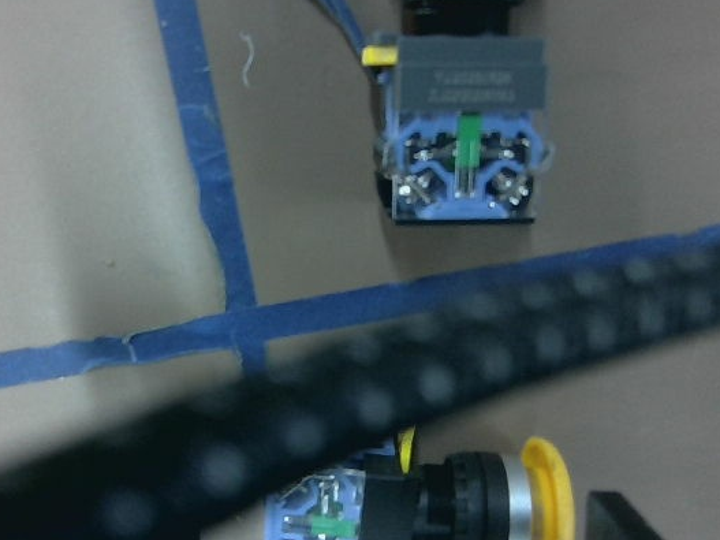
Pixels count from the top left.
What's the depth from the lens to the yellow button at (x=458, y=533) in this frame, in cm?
About 16 cm from the camera.
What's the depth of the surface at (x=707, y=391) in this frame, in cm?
About 19 cm from the camera.
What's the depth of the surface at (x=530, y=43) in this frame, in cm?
About 14 cm from the camera.
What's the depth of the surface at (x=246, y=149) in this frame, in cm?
About 17 cm from the camera.
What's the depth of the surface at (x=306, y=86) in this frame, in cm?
About 16 cm from the camera.
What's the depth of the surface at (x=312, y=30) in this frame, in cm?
About 16 cm from the camera.
